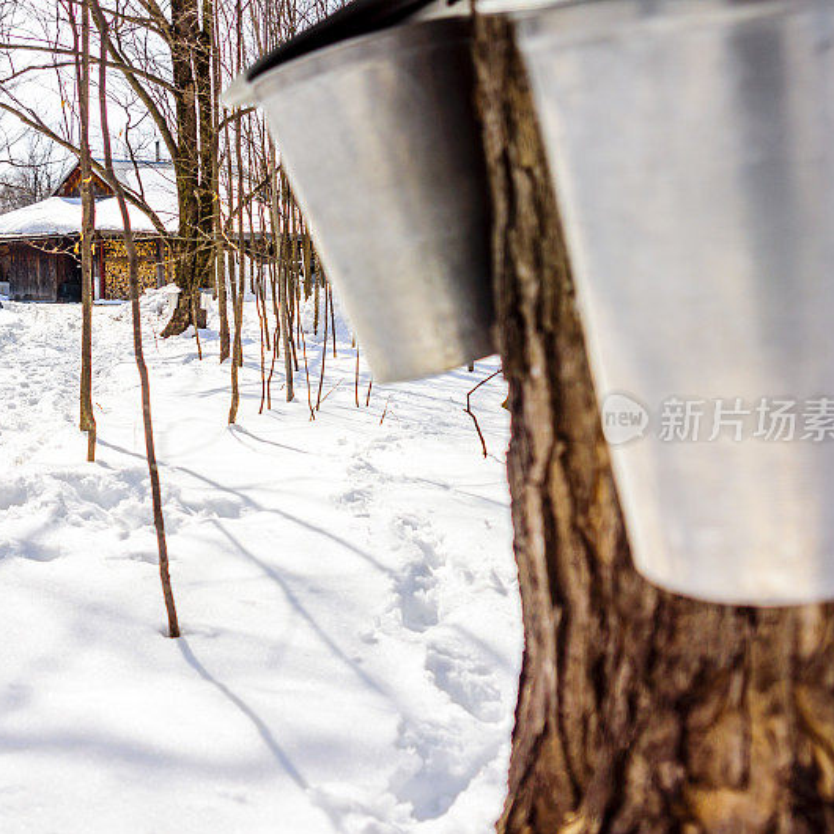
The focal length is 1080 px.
deeper of the twig at pixel 471,413 and the surface at 801,199 - the twig at pixel 471,413
distance from camera to the surface at 716,68 - 1.95 m
the surface at 792,206 distance from viewpoint - 1.96 m
the surface at 828,633 distance from viewpoint - 2.05 m
